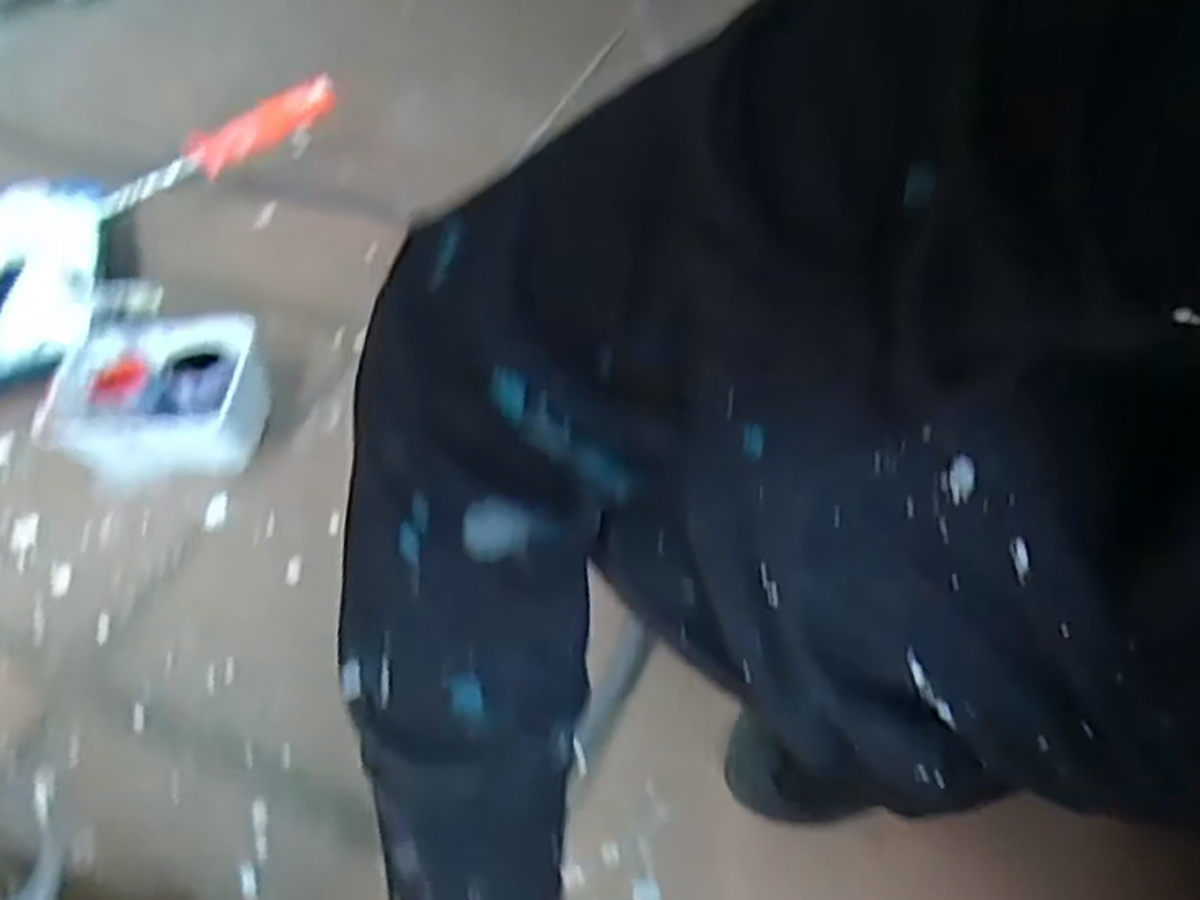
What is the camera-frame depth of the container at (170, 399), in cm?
85.1
